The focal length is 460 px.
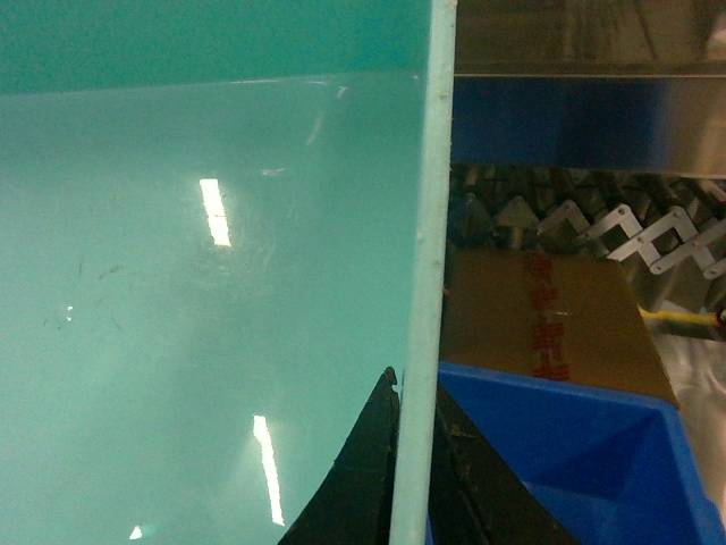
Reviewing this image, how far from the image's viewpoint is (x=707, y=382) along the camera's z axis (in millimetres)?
1016

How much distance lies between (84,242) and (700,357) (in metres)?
1.287

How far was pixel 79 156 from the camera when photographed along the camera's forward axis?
0.622 feet

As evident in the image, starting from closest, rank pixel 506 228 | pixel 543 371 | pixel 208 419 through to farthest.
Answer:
pixel 208 419, pixel 543 371, pixel 506 228

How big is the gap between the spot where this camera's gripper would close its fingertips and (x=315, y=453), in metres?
0.060

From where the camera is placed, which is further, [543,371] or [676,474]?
[543,371]

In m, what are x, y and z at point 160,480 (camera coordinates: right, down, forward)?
(-0.071, 0.068, 0.153)

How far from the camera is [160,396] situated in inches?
6.35

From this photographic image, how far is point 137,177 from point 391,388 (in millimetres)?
150

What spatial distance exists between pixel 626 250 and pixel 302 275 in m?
1.167

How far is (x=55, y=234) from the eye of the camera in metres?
0.185

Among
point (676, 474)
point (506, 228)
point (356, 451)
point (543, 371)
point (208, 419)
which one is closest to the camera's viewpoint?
point (356, 451)

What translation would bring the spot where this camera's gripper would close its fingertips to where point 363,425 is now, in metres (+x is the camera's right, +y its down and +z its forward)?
(-0.010, 0.002, -0.023)

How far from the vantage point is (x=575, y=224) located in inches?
44.28

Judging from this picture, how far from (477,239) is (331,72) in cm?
107.2

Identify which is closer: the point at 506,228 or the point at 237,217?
the point at 237,217

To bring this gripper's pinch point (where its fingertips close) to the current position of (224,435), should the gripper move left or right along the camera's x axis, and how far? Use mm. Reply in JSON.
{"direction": "left", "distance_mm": 58}

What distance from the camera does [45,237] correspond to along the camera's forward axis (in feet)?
0.607

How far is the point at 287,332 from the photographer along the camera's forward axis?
0.522 ft

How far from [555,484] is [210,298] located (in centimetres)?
58.1

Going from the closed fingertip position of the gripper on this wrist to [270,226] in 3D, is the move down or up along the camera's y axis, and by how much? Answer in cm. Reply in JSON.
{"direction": "up", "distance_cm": 4.3}

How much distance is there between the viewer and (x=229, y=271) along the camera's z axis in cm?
16.9

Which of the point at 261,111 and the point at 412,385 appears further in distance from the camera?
the point at 261,111

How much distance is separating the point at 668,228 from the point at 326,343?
3.874 ft

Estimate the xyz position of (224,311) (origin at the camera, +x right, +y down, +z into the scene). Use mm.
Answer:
(-54, 11, 166)

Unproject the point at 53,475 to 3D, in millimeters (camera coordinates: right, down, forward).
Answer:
(-113, 69, 162)

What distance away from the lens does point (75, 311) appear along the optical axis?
0.177 meters
